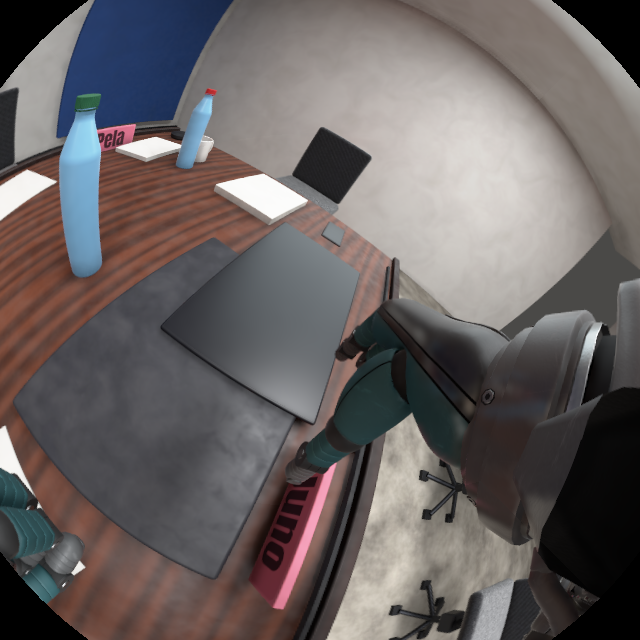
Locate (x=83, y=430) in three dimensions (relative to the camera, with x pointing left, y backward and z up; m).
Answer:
(0.276, -0.156, -0.129)

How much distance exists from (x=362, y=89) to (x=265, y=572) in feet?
11.192

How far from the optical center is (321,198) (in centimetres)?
165.9

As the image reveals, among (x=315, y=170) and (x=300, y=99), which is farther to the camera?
(x=300, y=99)

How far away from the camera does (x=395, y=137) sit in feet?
6.843

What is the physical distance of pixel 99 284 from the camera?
27.4cm

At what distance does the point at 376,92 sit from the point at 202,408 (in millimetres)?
3210

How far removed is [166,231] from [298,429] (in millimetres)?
476

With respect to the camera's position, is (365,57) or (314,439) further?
(365,57)

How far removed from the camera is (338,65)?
1.634 meters

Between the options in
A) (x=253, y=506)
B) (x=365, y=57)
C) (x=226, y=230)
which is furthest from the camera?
(x=365, y=57)

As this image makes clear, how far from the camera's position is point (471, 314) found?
123.41 inches

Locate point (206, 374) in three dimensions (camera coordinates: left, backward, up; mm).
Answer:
(156, -296, -75)

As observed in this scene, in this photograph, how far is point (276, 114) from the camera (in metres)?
2.217

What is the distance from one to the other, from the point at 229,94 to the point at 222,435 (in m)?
3.937

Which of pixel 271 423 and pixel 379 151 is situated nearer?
pixel 271 423

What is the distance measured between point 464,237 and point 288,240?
2879 millimetres

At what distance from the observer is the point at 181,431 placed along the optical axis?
0.233m

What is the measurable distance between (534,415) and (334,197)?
1.971 m

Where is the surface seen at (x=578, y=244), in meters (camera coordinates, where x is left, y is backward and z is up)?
(-3.698, -1.810, 1.080)

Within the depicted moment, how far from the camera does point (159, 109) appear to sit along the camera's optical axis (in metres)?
1.838

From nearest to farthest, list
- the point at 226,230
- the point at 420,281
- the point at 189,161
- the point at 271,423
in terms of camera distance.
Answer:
the point at 271,423 < the point at 226,230 < the point at 189,161 < the point at 420,281

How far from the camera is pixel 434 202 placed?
7.947 ft
